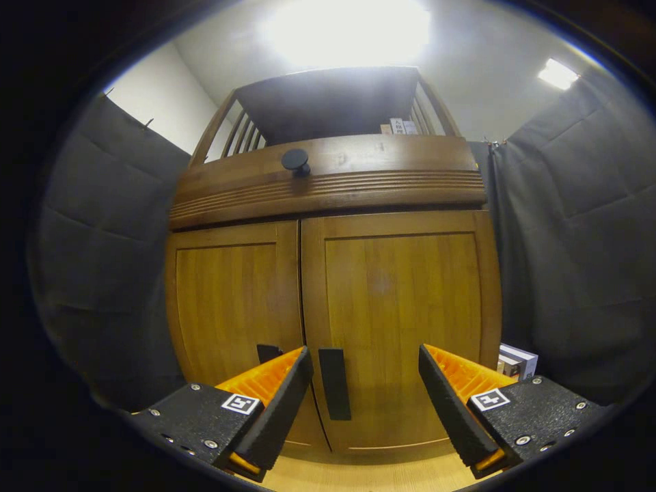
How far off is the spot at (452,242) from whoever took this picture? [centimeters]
approximately 25.4 cm
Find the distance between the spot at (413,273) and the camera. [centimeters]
approximately 25.7 cm
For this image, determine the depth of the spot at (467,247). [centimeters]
approximately 24.8 cm
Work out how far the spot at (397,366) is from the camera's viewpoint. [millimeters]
approximately 237 mm
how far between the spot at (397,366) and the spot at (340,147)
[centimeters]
approximately 37.4 cm
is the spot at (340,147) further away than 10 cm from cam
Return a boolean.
true
